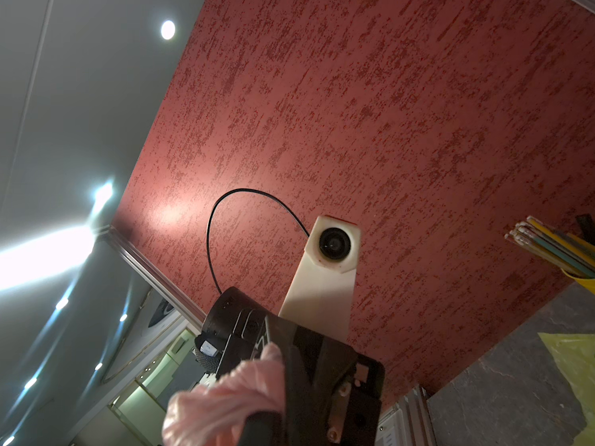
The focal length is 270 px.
1. I'm wondering how far the spot at pixel (552, 95) is from the spot at pixel (398, 256). Answer in centimeters. Digits only.
38
2. I'm wondering how far the spot at pixel (421, 146) is from the spot at pixel (330, 222). Answer in centimeters. Digits only.
47
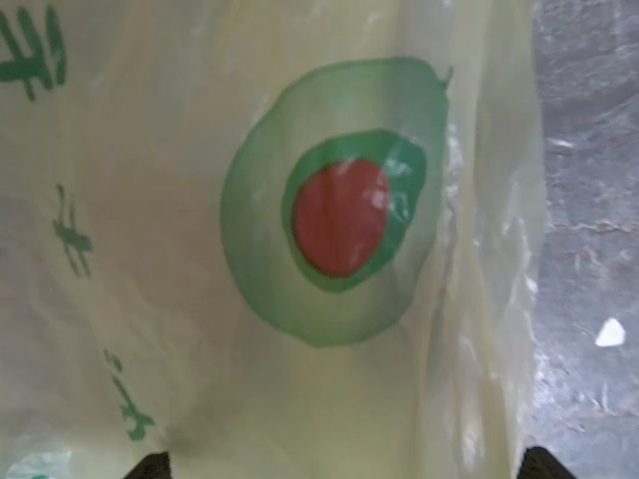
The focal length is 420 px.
3. I'm wondering how far the spot at pixel (512, 96) is from the spot at pixel (577, 334). Answer in centimeters. Digits only.
7
4. I'm wondering how far the spot at pixel (628, 334) is from the spot at pixel (542, 451). Answer in centimeters. Digits only.
6
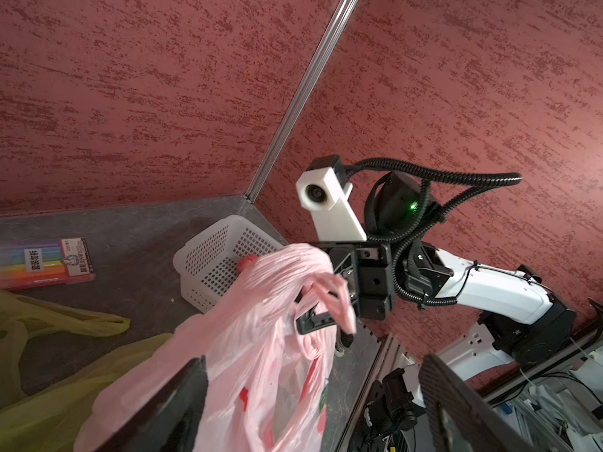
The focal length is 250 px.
5. I'm wondering how far the spot at pixel (595, 103) is from the spot at pixel (269, 178). Answer in centimeters. Digits only.
93
6. I'm wondering how far the spot at pixel (398, 289) is from the spot at pixel (121, 82). Answer in centimeters. Digits only.
59
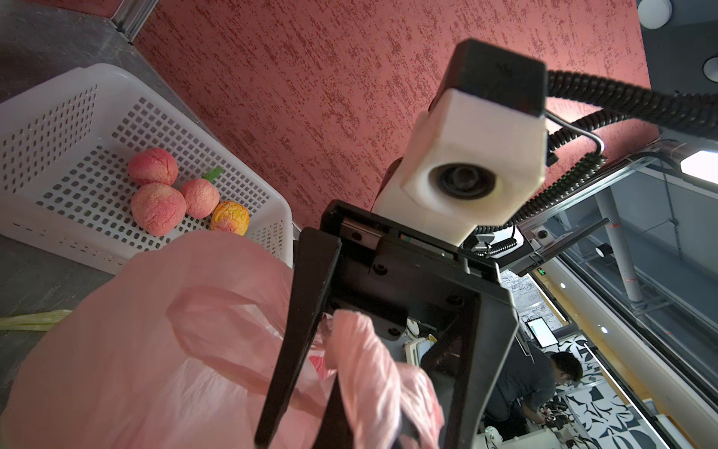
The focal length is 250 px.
7. I'm wondering how far the spot at pixel (76, 204) is from the spot at pixel (310, 173). Answer in centimeters. Digits only.
50
8. I'm wondering how far the spot at pixel (309, 318) is from the spot at pixel (300, 211). Answer in centimeters. Digits only.
73
